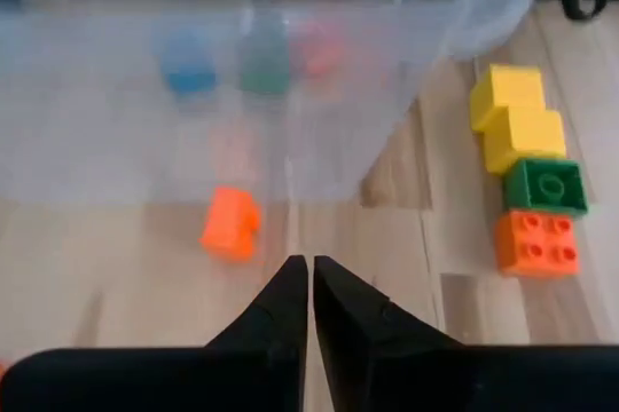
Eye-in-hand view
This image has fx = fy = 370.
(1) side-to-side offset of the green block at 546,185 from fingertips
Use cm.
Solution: 14 cm to the right
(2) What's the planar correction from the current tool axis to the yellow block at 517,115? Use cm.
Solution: 13 cm to the right; 3 cm up
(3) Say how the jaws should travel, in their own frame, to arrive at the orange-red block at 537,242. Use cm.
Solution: 13 cm to the right; 3 cm down; 8 cm forward
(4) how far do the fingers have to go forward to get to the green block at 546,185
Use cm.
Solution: roughly 11 cm
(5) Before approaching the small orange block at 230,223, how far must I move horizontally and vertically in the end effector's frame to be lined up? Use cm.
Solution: 4 cm to the left; 2 cm down
